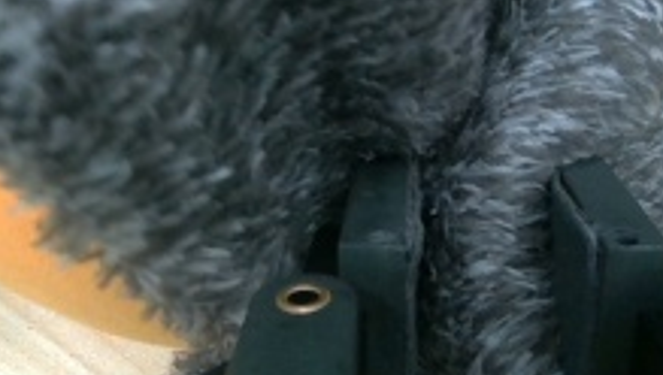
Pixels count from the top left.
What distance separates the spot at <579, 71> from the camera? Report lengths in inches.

3.4 in

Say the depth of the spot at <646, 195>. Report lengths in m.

0.099 m

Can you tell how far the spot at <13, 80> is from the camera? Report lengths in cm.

6.8 cm

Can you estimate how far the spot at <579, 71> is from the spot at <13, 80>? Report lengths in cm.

6.8 cm

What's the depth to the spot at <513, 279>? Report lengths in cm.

8.8 cm

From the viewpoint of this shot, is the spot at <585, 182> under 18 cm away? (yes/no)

Yes

